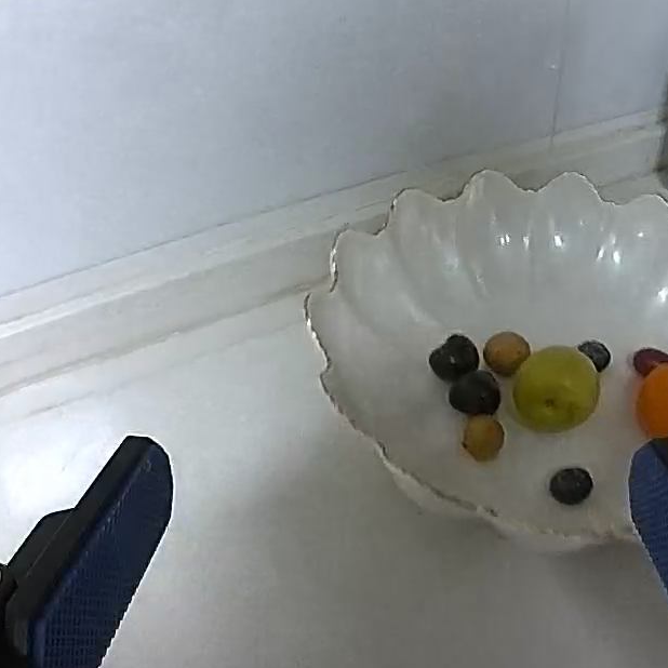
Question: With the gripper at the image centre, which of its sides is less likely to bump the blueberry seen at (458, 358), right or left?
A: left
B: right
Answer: A: left

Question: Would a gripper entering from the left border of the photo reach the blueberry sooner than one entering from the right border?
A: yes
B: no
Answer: B: no

